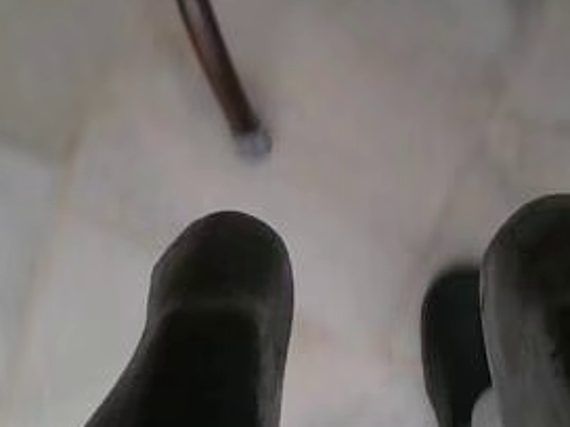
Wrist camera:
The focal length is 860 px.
The camera is separated from pixel x=478, y=11 by 23.4 in.
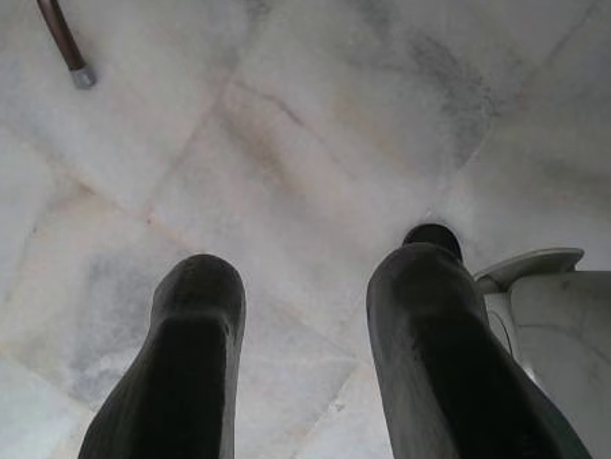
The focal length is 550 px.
The camera is separated from pixel x=197, y=244 by 25.0 in.
